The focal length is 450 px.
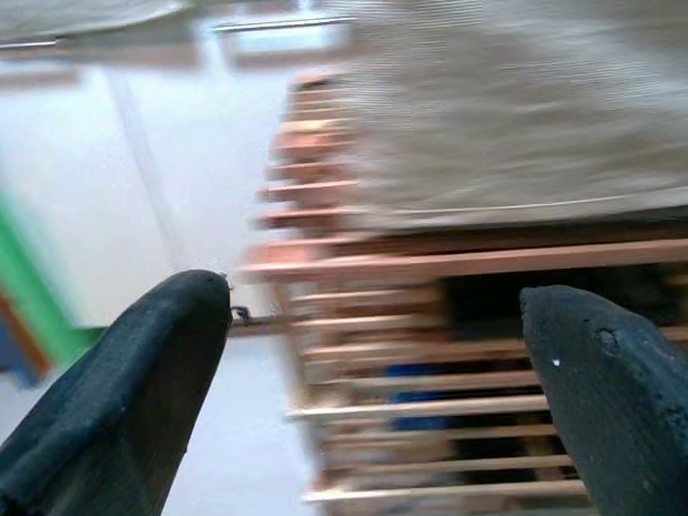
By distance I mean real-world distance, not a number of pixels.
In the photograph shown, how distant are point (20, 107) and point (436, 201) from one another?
2.679 ft

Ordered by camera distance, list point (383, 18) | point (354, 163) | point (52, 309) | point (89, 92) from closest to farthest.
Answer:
point (383, 18) < point (354, 163) < point (89, 92) < point (52, 309)

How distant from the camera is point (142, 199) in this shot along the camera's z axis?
2.840 ft

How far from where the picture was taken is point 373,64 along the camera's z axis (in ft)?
0.815

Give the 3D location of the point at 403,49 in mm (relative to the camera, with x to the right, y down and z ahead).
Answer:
(32, -113, 243)

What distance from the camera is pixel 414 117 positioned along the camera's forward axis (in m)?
0.265

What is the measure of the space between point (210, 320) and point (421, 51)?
210 millimetres

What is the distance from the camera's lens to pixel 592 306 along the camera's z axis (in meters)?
0.082

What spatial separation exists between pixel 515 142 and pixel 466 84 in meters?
0.049

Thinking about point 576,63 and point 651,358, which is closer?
point 651,358

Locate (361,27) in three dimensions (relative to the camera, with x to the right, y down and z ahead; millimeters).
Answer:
(9, -122, 237)

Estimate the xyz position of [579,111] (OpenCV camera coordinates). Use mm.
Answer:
(137, -85, 261)

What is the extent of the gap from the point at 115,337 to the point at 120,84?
32.51 inches

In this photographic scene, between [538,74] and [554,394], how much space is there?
0.703 feet

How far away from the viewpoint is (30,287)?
3.073ft

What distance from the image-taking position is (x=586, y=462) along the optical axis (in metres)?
0.079

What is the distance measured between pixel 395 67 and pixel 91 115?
726 mm

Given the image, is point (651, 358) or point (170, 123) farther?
point (170, 123)

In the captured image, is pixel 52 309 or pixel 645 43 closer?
pixel 645 43

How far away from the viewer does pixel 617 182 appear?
0.290 meters

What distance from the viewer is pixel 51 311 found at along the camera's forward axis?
3.240 ft

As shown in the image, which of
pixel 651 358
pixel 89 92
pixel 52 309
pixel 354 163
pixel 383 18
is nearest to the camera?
pixel 651 358

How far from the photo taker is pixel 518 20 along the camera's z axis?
23.3 centimetres
